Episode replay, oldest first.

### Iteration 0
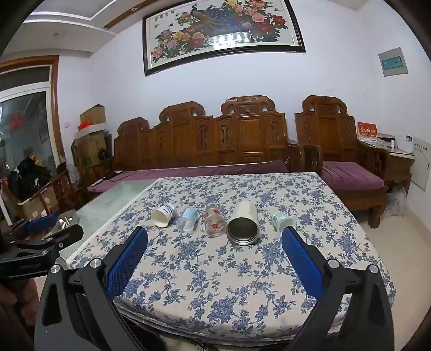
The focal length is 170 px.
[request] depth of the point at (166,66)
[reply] 1479 millimetres.
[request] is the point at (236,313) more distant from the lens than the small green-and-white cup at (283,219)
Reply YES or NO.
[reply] NO.

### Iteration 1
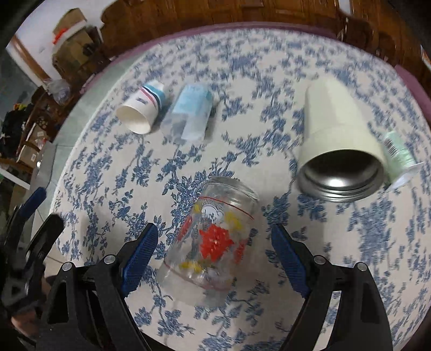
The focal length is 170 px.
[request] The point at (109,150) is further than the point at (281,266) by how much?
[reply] 132 millimetres.
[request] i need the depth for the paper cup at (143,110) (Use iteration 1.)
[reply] 217 millimetres.
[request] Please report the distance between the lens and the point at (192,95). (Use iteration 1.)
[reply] 193 millimetres.

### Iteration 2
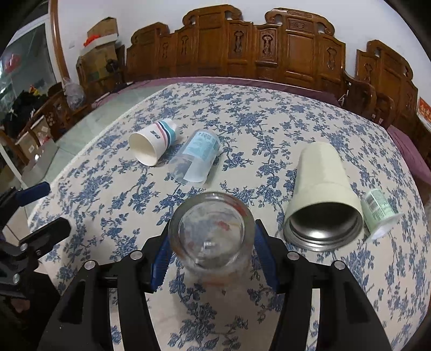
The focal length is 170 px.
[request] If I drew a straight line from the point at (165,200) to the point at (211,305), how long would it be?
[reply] 157 millimetres.

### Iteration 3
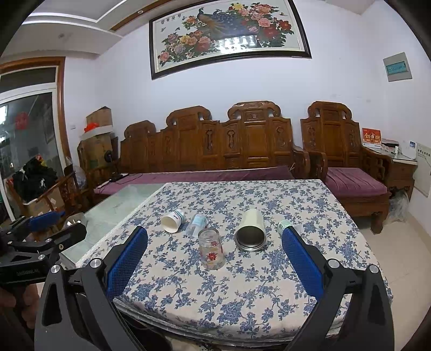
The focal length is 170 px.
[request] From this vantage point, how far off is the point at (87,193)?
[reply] 1560 millimetres.
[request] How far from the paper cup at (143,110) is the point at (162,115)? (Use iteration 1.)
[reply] 54 millimetres.
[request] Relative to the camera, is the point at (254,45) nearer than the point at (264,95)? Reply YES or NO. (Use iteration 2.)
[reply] NO.
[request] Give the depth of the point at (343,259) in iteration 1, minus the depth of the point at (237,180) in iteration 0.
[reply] -752 millimetres.
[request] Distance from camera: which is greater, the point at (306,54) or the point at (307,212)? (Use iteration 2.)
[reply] The point at (306,54).
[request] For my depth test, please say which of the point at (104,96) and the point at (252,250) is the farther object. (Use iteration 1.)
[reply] The point at (104,96).
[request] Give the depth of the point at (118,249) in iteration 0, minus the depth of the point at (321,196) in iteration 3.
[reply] -585 millimetres.
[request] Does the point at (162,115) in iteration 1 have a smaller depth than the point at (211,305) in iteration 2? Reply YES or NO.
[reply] NO.
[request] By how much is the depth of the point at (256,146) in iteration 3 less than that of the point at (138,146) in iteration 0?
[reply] 312 millimetres.
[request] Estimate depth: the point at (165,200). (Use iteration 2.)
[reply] 236 millimetres.
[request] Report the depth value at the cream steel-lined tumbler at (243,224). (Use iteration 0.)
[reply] 450 millimetres.
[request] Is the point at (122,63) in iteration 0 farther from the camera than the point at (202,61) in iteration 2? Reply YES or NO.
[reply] YES.
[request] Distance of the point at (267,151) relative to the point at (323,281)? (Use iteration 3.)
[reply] 1540 millimetres.
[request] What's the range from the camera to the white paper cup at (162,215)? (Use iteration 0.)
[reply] 539 millimetres.
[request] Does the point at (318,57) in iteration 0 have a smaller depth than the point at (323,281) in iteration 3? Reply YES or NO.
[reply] NO.
